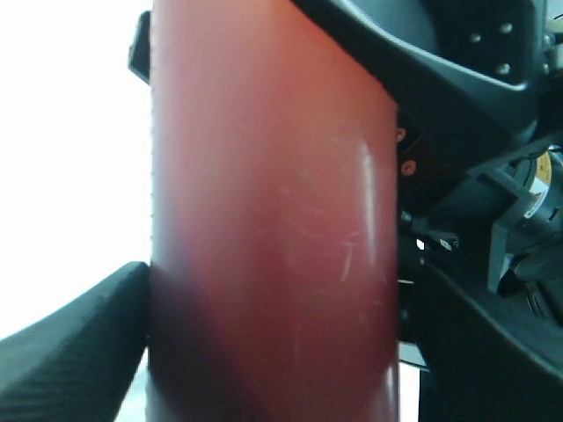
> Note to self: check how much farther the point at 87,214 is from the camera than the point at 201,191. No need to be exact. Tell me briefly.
I'd say 211 mm.
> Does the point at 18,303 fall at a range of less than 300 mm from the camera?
Yes.
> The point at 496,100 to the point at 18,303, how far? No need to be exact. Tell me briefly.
It comes to 258 mm.
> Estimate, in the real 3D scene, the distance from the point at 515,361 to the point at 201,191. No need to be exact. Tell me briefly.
approx 64 mm
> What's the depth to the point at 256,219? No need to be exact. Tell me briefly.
Somewhere near 88 mm.
